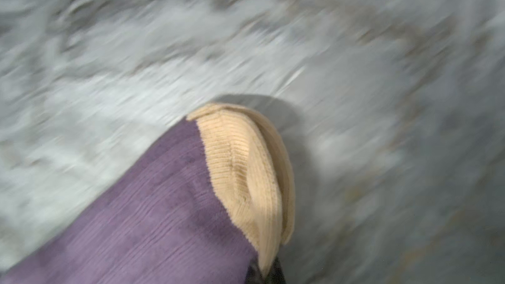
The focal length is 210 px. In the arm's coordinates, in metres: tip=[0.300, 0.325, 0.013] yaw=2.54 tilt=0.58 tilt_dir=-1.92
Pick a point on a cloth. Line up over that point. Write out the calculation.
Cloth: pixel (140, 275)
Where the gripper would land: (265, 260)
Offset right in the picture ~ -0.057 m
Offset up in the picture ~ -0.005 m
Picture right, in the arm's axes = (cos(yaw), sin(yaw)) = (cos(2.54), sin(2.54)) = (-0.824, 0.566)
Picture up, in the arm's axes = (-sin(yaw), cos(yaw)) = (-0.566, -0.824)
Move = offset right * picture right + offset up * picture up = -0.057 * (-0.824, 0.566) + (-0.005) * (-0.566, -0.824) = (0.050, -0.028) m
Target = tip + move = (0.300, 0.325) + (0.050, -0.028) = (0.350, 0.297) m
Length of the move = sqrt(0.050**2 + (-0.028)**2) = 0.057 m
Lined up before moving (within 0.02 m)? 0.057 >= 0.02, so no
